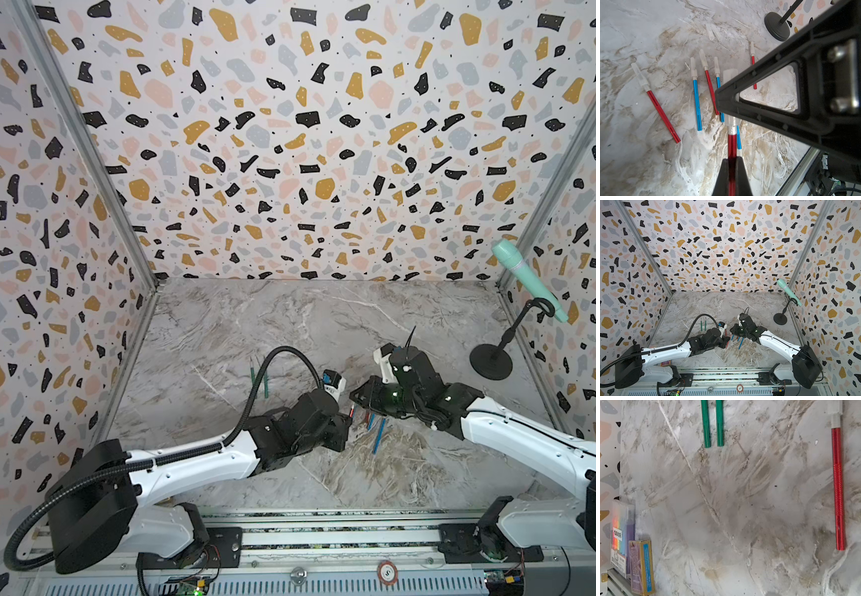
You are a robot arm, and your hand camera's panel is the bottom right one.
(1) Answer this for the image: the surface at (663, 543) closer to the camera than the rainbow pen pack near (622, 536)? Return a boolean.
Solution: true
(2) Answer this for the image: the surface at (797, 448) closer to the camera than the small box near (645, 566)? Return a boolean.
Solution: true
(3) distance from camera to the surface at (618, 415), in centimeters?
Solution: Approximately 67.2 centimeters.
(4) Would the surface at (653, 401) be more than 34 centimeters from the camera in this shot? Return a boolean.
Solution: true
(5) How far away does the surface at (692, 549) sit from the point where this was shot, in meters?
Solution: The surface at (692, 549) sits about 0.400 meters away.
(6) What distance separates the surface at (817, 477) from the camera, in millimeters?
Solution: It's 226 millimeters away.
